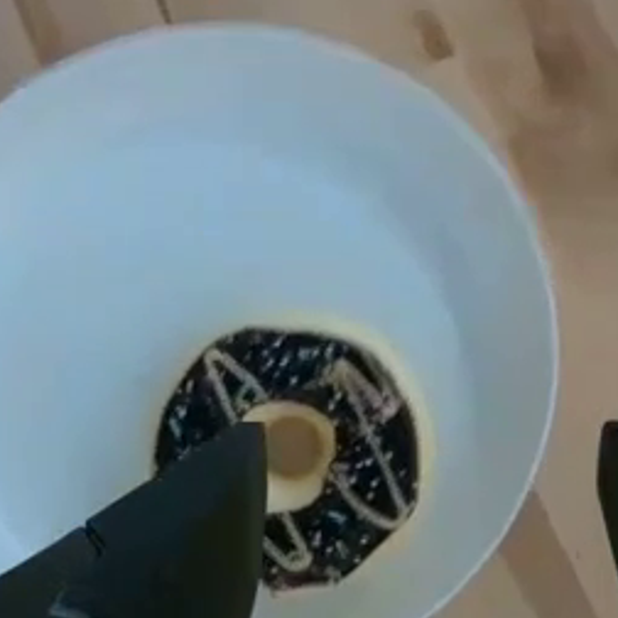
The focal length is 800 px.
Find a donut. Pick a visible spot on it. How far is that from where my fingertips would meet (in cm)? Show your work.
Where the fingertips would meet: at (453, 464), depth ≈ 10.9 cm
Donut: at (300, 381), depth ≈ 21.8 cm
Ahead = object depth − fingertip depth = 21.8 − 10.9 = 10.9 cm
Right of the fingertips ≈ -3.1 cm
Down from the fingertips ≈ -0.4 cm
Distance = √(ahead² + right² + down²) = √(10.9² + (-3.1)² + (-0.4)²) = 11.3 cm
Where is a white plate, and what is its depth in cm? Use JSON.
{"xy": [219, 182], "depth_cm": 25.6}
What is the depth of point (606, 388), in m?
0.262
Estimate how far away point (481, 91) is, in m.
0.273
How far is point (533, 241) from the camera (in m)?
0.244
